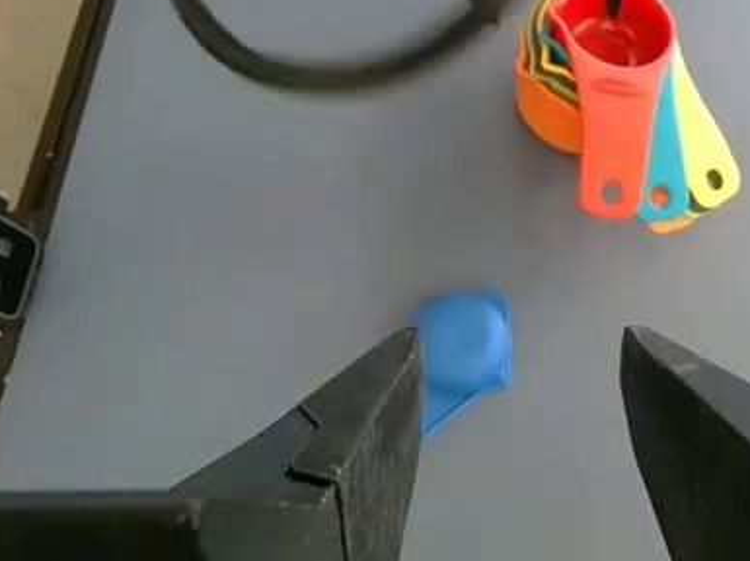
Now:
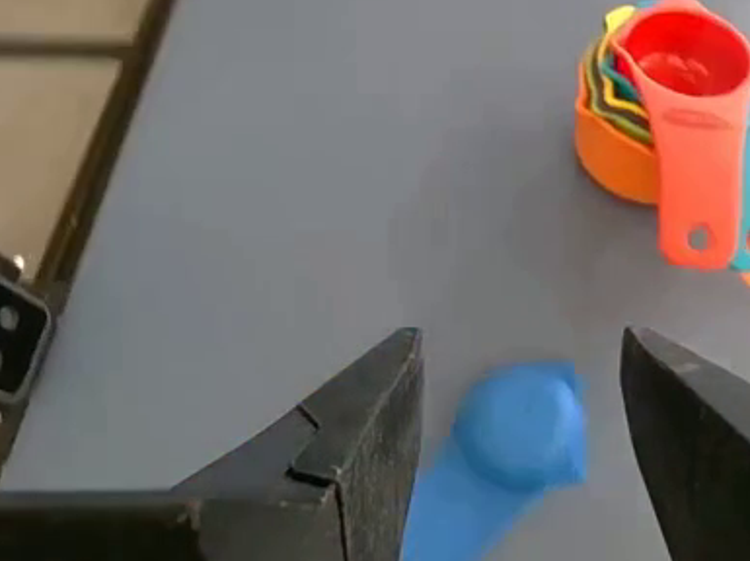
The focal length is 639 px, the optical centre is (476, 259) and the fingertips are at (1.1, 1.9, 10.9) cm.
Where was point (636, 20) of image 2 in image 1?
out of view
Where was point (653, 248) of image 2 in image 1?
[574, 196]
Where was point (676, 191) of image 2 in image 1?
[595, 151]
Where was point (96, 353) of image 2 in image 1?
[82, 278]
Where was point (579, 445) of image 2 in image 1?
[507, 359]
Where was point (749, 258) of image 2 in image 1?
[652, 210]
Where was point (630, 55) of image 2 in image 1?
[565, 24]
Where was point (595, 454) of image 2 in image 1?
[519, 365]
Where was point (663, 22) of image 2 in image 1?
out of view
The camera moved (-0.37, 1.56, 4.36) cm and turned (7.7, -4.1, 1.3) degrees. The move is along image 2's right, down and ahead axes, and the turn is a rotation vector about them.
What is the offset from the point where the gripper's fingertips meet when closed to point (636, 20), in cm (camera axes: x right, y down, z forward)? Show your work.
In image 1: out of view, so can't triangulate
Estimated depth ≈ 29.2 cm
Right of the camera = (x − centre x) × depth / focal length = (636 − 476) × 29.2 / 639 = 7.3 cm
Down from the camera = (y − centre y) × depth / focal length = (20 − 259) × 29.2 / 639 = -10.9 cm
Offset = (right, down, depth) − fingertips = (7.3, -10.9, 29.2) − (1.1, 1.9, 10.9) = (6.2, -12.8, 18.3) cm
Would the fingertips close on that exact spot? no
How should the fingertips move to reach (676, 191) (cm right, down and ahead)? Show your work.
In image 1: (595, 151)
Lens distortion: small
Corrected for the turn = (595, 151) rotated by (-7.7, 4.1, -1.3) degrees = (640, 234)
Disparity in y = 234 − 191 = 43 px
Pixels from centre = 234 − 259 = -25 px
Depth = (focal length × move down − pixels from centre × move ahead) / disparity = (639 × 1.56 − (-25) × 4.36) / 43 = (996.84 − (-109)) / 43 = 1105.84 / 43 = 25.7 cm
Right of the camera = (x − centre x) × depth / focal length = (676 − 476) × 25.7 / 639 = 8.0 cm
Down from the camera = (y − centre y) × depth / focal length = (191 − 259) × 25.7 / 639 = -2.7 cm
Offset = (right, down, depth) − fingertips = (8.0, -2.7, 25.7) − (1.1, 1.9, 10.9) = (6.9, -4.6, 14.8) cm
Would the fingertips close on that exact spot? no
